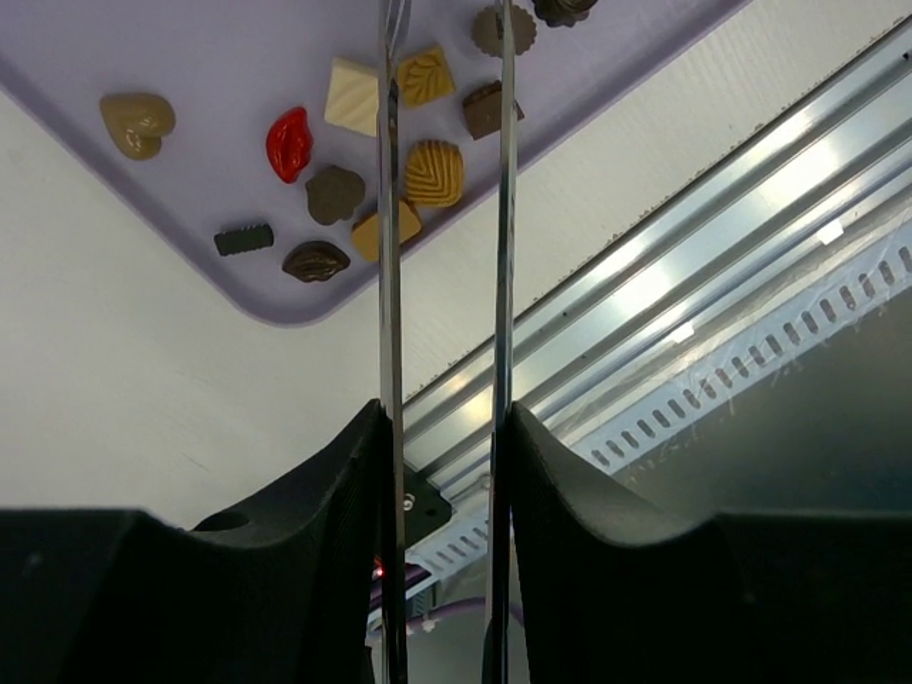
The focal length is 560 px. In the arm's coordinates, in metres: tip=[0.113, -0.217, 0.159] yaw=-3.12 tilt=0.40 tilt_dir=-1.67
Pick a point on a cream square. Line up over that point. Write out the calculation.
Cream square: at (352, 100)
Going straight down, the gripper lands at: (432, 243)
Gap right in the image: about -0.033 m
Gap up in the image: about 0.068 m
Image right, in the arm's axes = (cos(yaw), sin(yaw)) = (cos(-3.12), sin(-3.12)) = (-1.000, -0.022)
Image up, in the arm's axes = (-sin(yaw), cos(yaw)) = (0.022, -1.000)
Move = gap right * image right + gap up * image up = -0.033 * (-1.000, -0.022) + 0.068 * (0.022, -1.000) = (0.034, -0.067) m
Target = tip + move = (0.113, -0.217) + (0.034, -0.067) = (0.147, -0.284) m
Length of the move = sqrt(0.034^2 + (-0.067)^2) = 0.075 m
Already lined up (within 0.02 m)? 0.075 >= 0.02, so no
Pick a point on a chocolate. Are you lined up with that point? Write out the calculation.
Chocolate: at (311, 262)
Going straight down, the gripper lands at: (432, 243)
Gap right in the image: about -0.058 m
Gap up in the image: about -0.005 m
Image right, in the arm's axes = (cos(yaw), sin(yaw)) = (cos(-3.12), sin(-3.12)) = (-1.000, -0.022)
Image up, in the arm's axes = (-sin(yaw), cos(yaw)) = (0.022, -1.000)
Move = gap right * image right + gap up * image up = -0.058 * (-1.000, -0.022) + (-0.005) * (0.022, -1.000) = (0.058, 0.006) m
Target = tip + move = (0.113, -0.217) + (0.058, 0.006) = (0.171, -0.211) m
Length of the move = sqrt(0.058^2 + 0.006^2) = 0.058 m
Lined up (within 0.02 m)? 0.058 >= 0.02, so no
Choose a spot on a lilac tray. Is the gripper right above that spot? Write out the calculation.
Lilac tray: at (232, 63)
Going straight down, the gripper lands at: (432, 243)
Gap right in the image: about -0.083 m
Gap up in the image: about 0.082 m
Image right, in the arm's axes = (cos(yaw), sin(yaw)) = (cos(-3.12), sin(-3.12)) = (-1.000, -0.022)
Image up, in the arm's axes = (-sin(yaw), cos(yaw)) = (0.022, -1.000)
Move = gap right * image right + gap up * image up = -0.083 * (-1.000, -0.022) + 0.082 * (0.022, -1.000) = (0.085, -0.080) m
Target = tip + move = (0.113, -0.217) + (0.085, -0.080) = (0.198, -0.297) m
Length of the move = sqrt(0.085^2 + (-0.080)^2) = 0.117 m
Lined up (within 0.02 m)? 0.117 >= 0.02, so no
